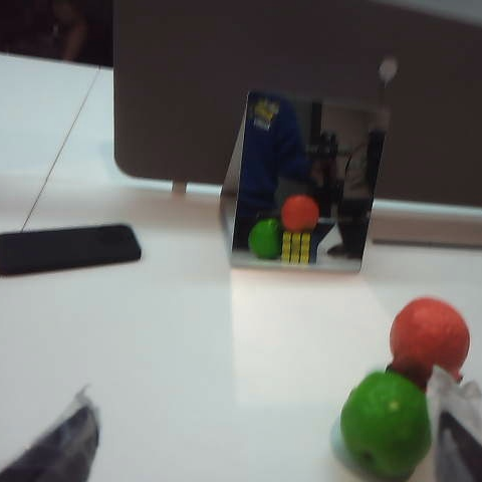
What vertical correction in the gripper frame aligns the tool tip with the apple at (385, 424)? 23.3 cm down.
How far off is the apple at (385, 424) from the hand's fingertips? 31.1 cm.
